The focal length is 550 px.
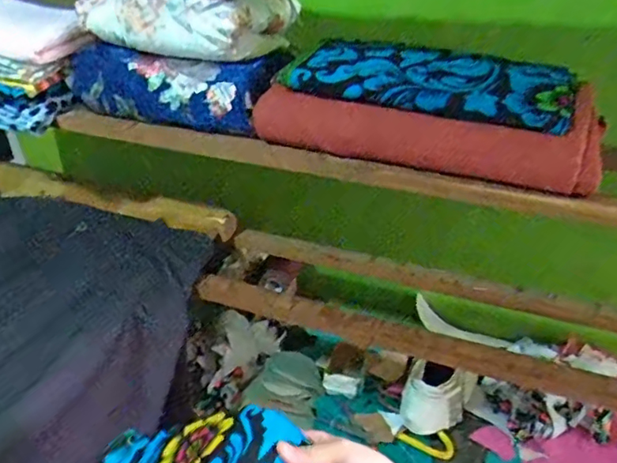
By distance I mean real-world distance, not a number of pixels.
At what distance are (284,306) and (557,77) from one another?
1.539ft

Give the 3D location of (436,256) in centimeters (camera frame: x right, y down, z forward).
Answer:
(18.7, 3.6, 80.7)

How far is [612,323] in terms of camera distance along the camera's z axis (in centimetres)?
78.1

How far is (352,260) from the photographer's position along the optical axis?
89.2cm

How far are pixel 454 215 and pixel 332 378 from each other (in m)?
0.387

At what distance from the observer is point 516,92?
25.44 inches

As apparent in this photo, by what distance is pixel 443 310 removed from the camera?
1059 mm

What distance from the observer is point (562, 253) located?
66.9 centimetres

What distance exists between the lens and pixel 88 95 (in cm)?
75.1

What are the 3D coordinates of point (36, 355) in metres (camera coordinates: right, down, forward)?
(-0.365, 0.166, 0.742)

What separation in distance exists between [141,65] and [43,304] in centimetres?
35.7

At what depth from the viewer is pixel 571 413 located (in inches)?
33.25

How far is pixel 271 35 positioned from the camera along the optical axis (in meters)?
0.761

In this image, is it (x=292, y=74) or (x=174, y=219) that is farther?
(x=174, y=219)

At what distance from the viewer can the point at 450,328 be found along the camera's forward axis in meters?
1.093

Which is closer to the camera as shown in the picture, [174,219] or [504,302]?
[504,302]

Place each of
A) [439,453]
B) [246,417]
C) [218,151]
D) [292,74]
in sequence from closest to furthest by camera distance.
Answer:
[246,417]
[292,74]
[218,151]
[439,453]

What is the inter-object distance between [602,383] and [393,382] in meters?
0.365

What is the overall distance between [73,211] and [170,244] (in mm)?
193

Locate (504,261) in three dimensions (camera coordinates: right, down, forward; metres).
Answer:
(0.264, 0.041, 0.743)

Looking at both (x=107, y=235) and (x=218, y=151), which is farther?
(x=107, y=235)

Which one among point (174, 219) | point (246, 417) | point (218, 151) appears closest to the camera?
point (246, 417)

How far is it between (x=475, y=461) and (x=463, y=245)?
1.111 feet
